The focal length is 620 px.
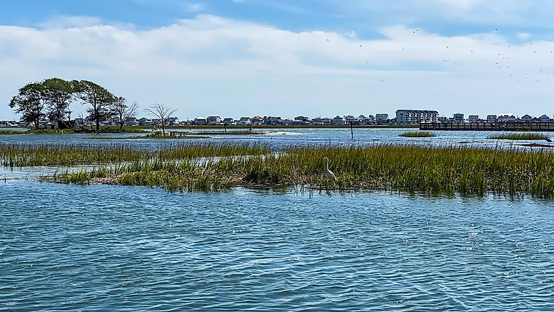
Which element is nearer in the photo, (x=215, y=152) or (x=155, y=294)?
(x=155, y=294)

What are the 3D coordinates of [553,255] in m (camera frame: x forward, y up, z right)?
(12.73, -2.05, 5.68)

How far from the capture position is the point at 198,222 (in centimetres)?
1592

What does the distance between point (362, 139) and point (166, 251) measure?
63156 millimetres

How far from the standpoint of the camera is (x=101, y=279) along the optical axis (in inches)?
424

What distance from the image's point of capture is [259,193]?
2161 cm

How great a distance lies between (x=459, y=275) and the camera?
11.3 meters

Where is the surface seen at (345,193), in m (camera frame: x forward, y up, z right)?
(21.75, -1.31, 2.40)

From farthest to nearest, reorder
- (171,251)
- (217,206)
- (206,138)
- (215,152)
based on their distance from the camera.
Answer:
(206,138) → (215,152) → (217,206) → (171,251)

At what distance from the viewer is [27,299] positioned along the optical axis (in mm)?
9680

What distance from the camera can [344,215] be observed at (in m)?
17.3

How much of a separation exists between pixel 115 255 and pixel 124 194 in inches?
350

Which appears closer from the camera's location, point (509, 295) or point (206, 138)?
point (509, 295)

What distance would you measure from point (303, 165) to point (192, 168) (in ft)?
14.8

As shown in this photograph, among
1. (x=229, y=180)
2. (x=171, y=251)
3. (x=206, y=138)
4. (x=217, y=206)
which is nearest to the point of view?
(x=171, y=251)

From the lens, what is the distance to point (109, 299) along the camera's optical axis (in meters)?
9.71

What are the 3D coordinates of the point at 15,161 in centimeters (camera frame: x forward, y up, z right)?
(3162, -30, -1338)

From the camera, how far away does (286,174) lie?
78.9 ft

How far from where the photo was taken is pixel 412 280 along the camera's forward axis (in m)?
10.9

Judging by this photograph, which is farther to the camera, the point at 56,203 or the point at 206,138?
the point at 206,138

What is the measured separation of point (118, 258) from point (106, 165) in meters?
19.0

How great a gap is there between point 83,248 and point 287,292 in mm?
4988

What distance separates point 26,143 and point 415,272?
4756 cm
